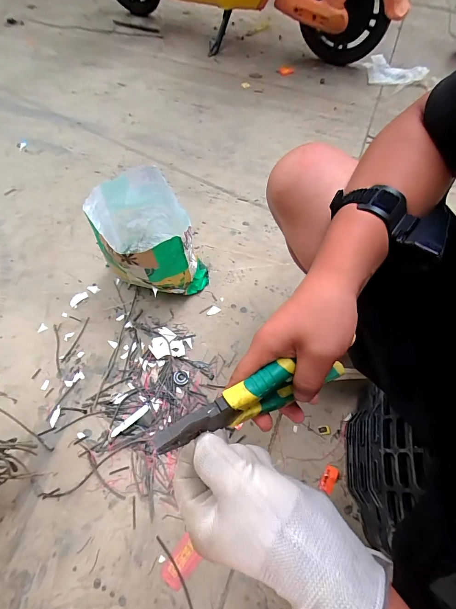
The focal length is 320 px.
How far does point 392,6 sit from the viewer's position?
1.212 metres

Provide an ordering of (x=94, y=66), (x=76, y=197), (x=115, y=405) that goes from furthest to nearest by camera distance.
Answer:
1. (x=94, y=66)
2. (x=76, y=197)
3. (x=115, y=405)

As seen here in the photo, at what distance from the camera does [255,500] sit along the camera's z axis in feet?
0.657

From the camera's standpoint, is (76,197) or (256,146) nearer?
(76,197)

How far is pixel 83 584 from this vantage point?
0.556 m

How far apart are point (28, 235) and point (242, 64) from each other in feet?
4.048

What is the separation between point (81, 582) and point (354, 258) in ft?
2.305

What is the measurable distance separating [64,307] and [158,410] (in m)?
0.382

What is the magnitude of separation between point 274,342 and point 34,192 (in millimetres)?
1109

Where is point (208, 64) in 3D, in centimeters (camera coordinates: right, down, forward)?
(-8.6, -108.5, 146.8)

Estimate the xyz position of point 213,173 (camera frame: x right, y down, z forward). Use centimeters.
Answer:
(-5.1, -44.8, 110.5)

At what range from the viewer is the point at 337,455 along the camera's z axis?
0.653 meters

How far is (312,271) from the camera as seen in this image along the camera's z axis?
0.282 m

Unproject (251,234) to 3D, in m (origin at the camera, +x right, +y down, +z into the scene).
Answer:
(0.069, -0.208, 0.958)

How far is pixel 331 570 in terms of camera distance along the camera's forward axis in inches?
7.31

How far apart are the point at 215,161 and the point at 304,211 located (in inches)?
33.64

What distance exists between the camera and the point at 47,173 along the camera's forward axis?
1.104 meters

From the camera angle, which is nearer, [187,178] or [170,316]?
[170,316]

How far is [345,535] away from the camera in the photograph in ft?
0.675

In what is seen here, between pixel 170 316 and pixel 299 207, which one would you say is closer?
pixel 299 207

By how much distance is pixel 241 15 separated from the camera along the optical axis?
1623 mm

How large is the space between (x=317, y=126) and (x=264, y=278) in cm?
74.6

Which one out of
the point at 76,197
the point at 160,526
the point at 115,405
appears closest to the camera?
the point at 160,526
